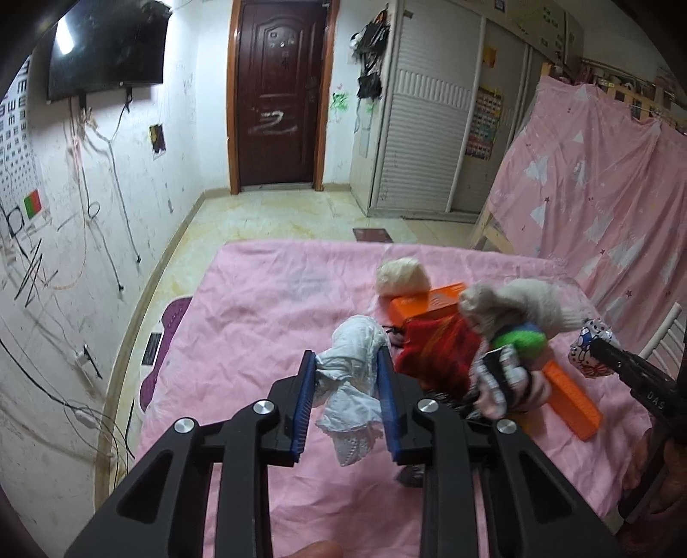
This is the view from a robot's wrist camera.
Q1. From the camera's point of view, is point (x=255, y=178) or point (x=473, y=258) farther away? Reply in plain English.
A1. Probably point (x=255, y=178).

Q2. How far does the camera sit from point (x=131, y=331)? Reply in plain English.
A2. 966 millimeters, roughly.

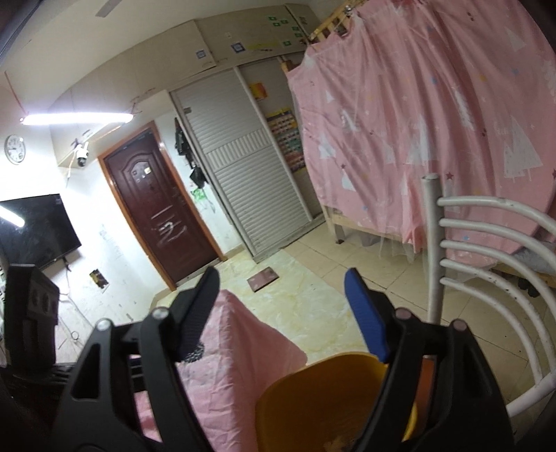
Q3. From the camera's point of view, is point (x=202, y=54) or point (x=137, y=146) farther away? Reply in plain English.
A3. Probably point (x=137, y=146).

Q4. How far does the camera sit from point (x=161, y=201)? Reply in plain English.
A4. 2443 millimeters, roughly.

